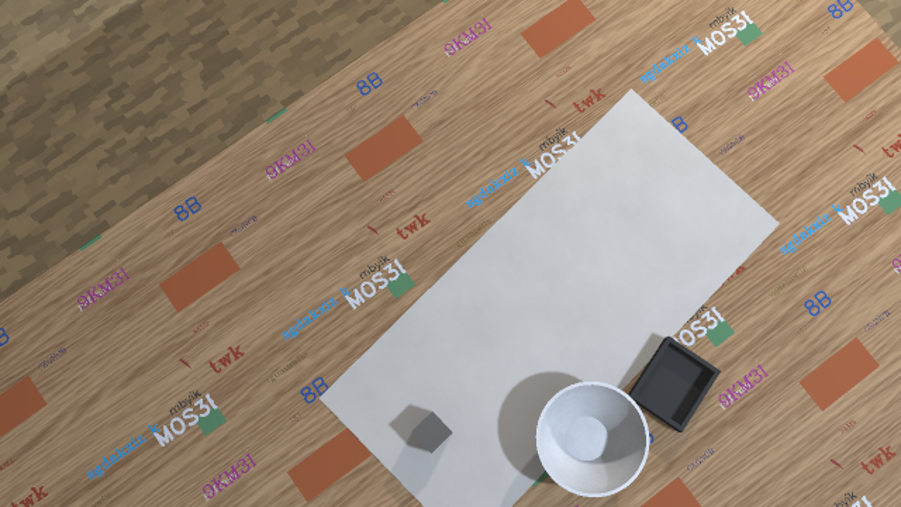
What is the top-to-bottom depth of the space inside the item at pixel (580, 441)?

roughly 4.1 cm

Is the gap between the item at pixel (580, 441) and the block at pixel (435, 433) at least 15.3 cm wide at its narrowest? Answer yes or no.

no

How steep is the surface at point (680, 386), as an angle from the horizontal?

roughly 0°

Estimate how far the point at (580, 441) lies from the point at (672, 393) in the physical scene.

roughly 10.1 cm

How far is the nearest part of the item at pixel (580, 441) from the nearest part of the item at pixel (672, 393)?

roughly 1.6 cm

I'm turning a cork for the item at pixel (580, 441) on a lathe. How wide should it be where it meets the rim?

roughly 9.9 cm

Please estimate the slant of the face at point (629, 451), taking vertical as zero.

roughly 35°

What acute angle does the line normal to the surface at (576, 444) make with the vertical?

roughly 0°

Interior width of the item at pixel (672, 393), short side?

roughly 5.1 cm

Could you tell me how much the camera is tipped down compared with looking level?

roughly 79°

